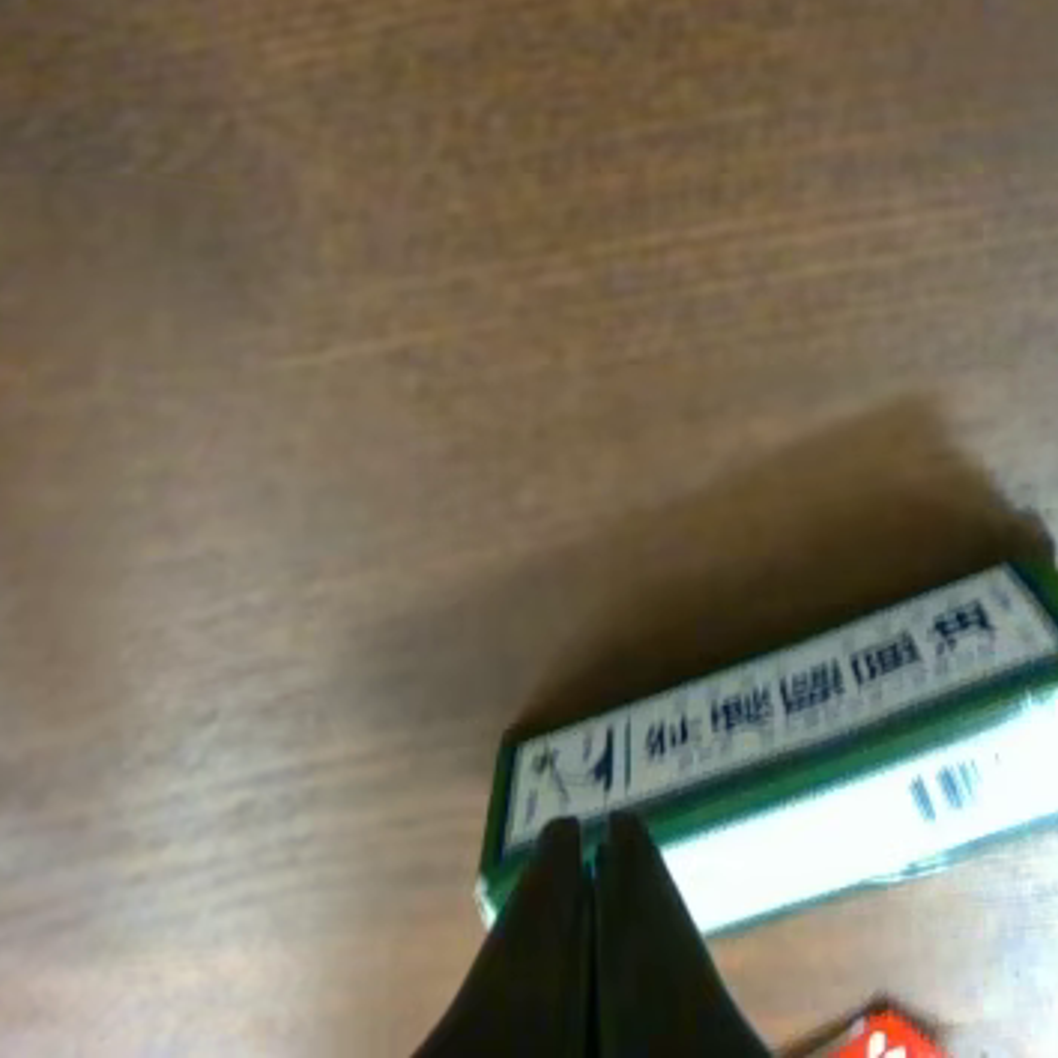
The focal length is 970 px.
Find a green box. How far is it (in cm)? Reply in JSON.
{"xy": [930, 730], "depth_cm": 12.8}
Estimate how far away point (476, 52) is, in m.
0.114
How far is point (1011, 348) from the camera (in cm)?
13.3
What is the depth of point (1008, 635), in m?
0.135
